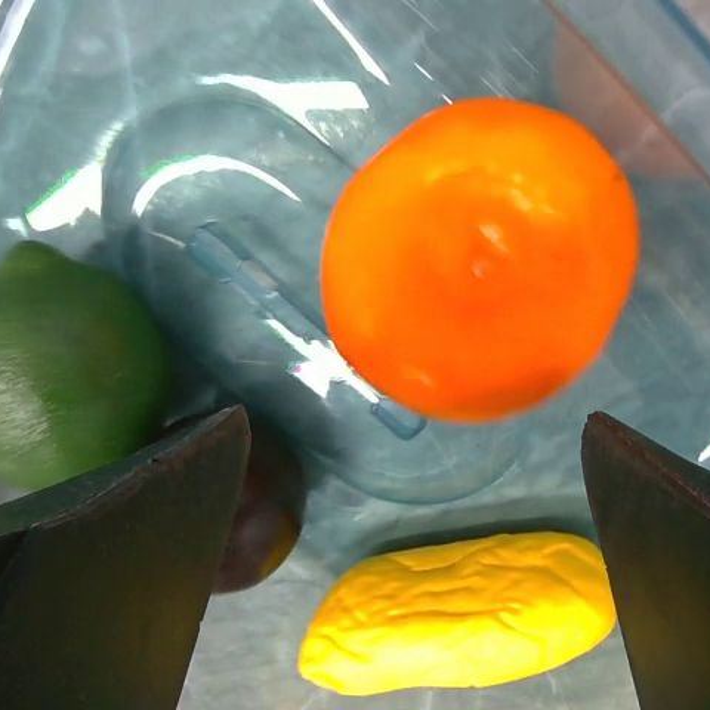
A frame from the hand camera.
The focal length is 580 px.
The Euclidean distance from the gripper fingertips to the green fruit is 11.1 centimeters.
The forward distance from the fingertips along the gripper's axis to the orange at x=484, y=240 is 2.2 centimeters.
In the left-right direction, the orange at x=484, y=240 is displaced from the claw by 1.7 centimeters right.
